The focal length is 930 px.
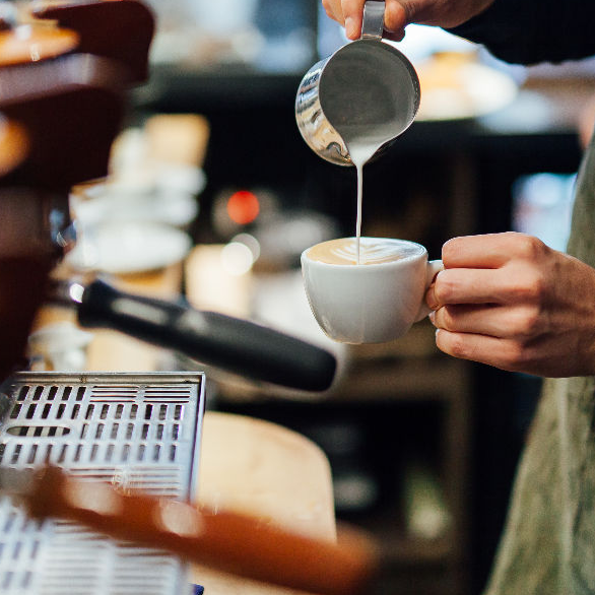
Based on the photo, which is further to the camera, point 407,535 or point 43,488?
point 407,535

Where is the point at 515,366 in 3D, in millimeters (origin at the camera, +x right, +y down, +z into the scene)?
(204, 64, 868)

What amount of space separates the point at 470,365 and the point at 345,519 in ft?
1.81

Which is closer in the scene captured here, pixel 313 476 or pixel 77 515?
pixel 77 515

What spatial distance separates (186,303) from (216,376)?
1.28 meters

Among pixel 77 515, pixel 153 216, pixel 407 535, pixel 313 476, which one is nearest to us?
pixel 77 515

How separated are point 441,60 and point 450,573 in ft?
4.85

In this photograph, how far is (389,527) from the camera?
101 inches

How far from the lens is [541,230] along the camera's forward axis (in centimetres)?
266

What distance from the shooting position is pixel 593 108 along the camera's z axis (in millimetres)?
1694

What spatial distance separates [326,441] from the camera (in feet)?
8.90

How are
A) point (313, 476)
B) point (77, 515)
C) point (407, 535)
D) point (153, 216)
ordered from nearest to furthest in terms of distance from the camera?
point (77, 515) < point (313, 476) < point (153, 216) < point (407, 535)

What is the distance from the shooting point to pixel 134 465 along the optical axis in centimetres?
71

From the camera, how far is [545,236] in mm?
2666

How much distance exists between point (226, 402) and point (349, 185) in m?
0.74

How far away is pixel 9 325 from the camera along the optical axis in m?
0.46

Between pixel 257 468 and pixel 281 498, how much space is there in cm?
8

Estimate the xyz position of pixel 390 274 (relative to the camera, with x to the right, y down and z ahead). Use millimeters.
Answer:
(86, -21, 857)

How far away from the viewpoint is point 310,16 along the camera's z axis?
2748 millimetres

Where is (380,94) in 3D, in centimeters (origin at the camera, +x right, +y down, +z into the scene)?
(9, -21, 97)

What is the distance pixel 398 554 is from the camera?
8.22 ft

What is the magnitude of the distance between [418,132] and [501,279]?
1.65m

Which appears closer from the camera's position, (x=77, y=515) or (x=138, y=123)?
(x=77, y=515)
